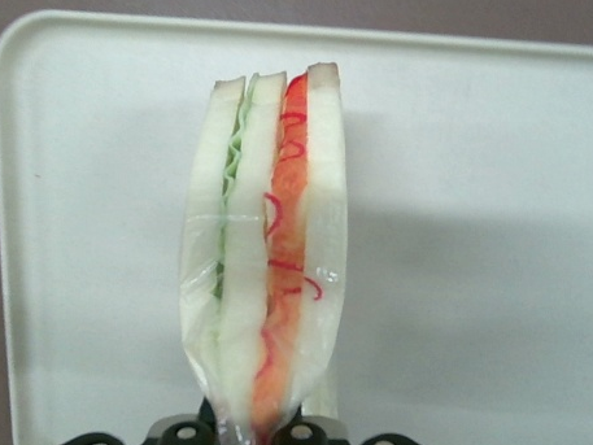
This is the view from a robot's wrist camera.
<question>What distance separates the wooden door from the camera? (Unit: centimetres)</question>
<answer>no wooden door in this image</answer>
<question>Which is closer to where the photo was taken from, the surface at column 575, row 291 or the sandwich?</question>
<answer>the sandwich</answer>
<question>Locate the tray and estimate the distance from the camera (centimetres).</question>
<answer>column 526, row 240, 26.2 centimetres</answer>
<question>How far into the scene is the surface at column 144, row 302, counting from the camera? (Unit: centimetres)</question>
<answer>27.6 centimetres</answer>
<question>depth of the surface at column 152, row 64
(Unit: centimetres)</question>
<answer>25.0 centimetres</answer>
